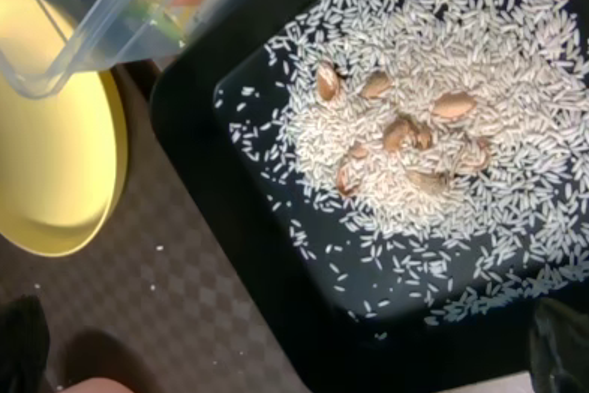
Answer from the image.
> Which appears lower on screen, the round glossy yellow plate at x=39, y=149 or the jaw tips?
the jaw tips
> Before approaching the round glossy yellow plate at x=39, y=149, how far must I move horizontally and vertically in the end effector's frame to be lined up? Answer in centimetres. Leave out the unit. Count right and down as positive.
-17.6, 6.7
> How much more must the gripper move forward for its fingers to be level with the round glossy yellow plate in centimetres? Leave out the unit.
25.0
